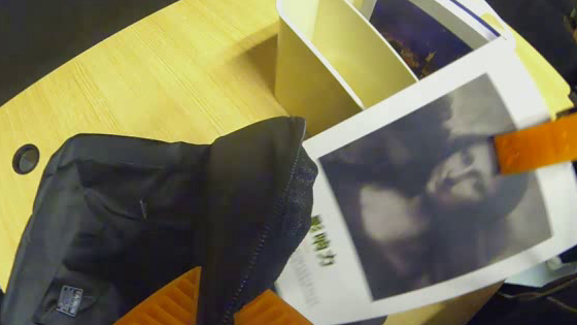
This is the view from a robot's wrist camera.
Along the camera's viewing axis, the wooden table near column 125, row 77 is 460mm out.
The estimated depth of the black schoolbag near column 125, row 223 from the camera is 324mm.
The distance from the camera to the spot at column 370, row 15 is 387mm.
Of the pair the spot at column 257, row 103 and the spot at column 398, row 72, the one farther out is the spot at column 257, row 103.
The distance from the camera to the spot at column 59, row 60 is 431mm.
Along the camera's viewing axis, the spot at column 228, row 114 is 462mm out.
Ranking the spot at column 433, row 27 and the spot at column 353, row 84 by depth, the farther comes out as the spot at column 353, row 84.
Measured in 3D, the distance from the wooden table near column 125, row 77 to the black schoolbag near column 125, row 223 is 281mm.
